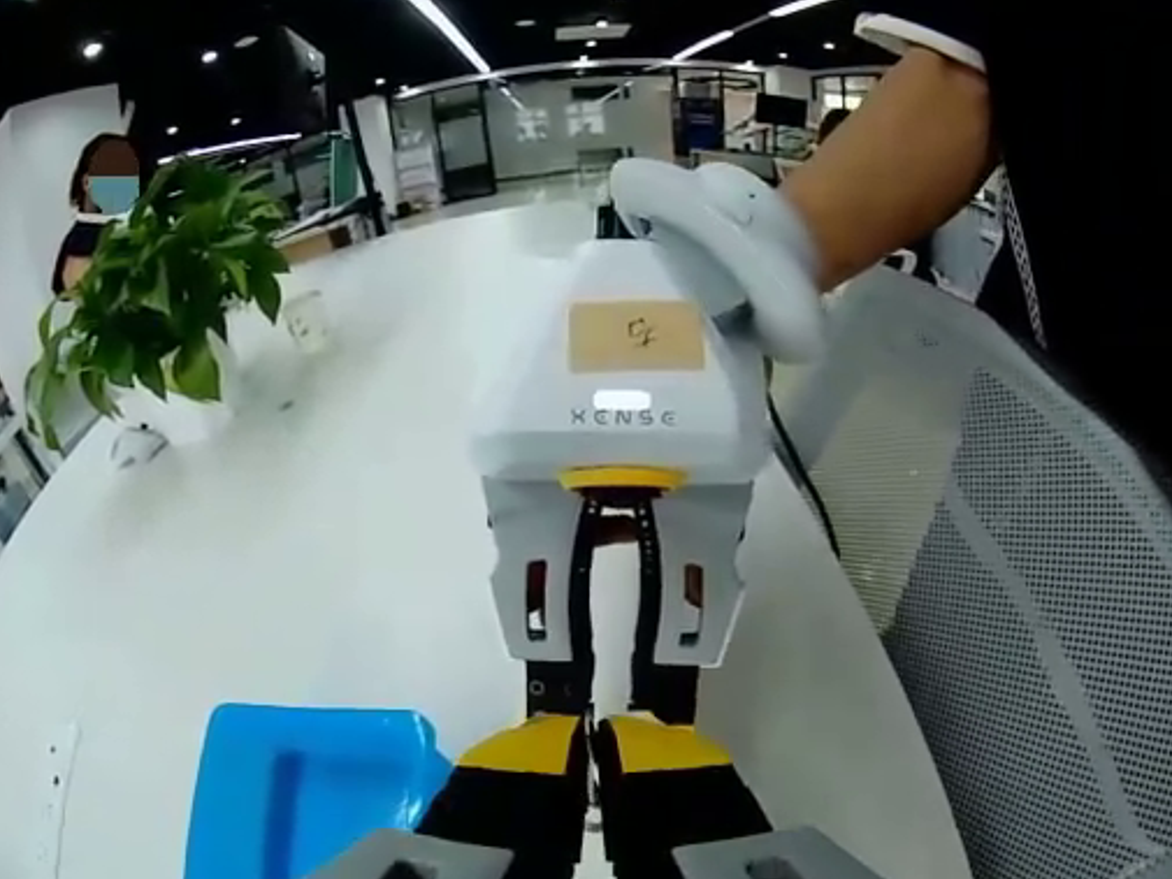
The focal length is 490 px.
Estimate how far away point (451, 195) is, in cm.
493.9
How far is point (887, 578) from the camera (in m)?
0.284
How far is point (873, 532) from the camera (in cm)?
30.0
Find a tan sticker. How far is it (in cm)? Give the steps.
Position in the image: (613, 332)
Endpoints: (569, 337), (701, 334)
Span in the image = √((701 - 569)² + (337 - 334)²) = 132 px
Real span ≈ 2.5 cm
Distance from the camera = focal length · real span / span in the image = 490 · 2.5 / 132 = 9.3 cm
